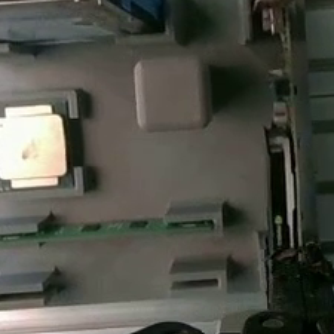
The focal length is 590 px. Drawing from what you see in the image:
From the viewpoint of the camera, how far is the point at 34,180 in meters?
0.38

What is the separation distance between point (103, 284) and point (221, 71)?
0.512 feet

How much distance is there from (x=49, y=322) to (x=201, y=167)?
0.473 feet

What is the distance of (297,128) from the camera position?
289 mm

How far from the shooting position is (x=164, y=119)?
9.27 inches

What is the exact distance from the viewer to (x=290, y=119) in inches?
11.43

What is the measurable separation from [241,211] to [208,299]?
6.1cm

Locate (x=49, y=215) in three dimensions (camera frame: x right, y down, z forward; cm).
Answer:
(-7.2, 3.0, 39.2)

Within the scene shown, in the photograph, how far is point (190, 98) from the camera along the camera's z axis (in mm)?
232

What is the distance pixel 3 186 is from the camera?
38.4cm

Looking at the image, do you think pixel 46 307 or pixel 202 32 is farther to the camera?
pixel 46 307

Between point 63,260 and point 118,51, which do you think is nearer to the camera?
point 118,51

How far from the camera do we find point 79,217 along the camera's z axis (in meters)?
0.39

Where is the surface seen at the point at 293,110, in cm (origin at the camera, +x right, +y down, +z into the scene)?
(6.3, -2.8, 28.6)

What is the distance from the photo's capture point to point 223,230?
35.8 centimetres

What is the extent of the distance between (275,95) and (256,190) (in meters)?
0.09

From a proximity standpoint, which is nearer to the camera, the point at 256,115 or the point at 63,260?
the point at 256,115

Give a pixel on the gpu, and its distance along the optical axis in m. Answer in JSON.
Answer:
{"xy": [278, 168], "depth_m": 0.295}
